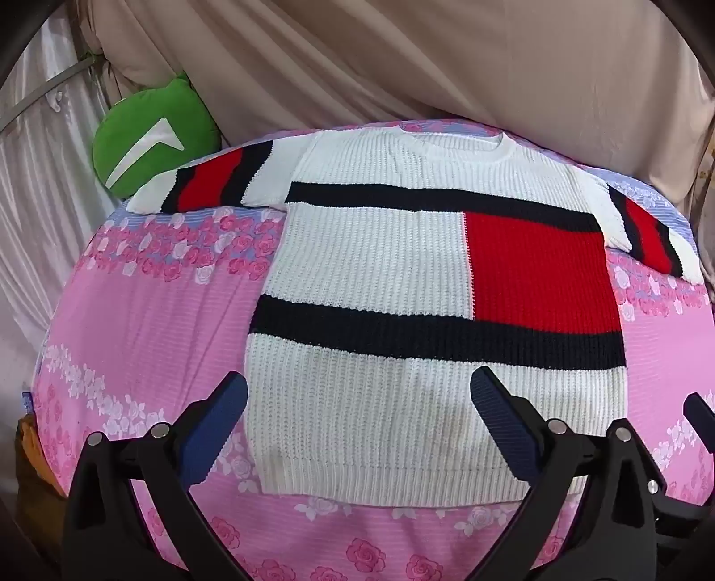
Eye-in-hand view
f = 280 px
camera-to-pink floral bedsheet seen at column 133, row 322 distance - 284 millimetres
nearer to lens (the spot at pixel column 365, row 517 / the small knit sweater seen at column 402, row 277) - the spot at pixel column 365, row 517
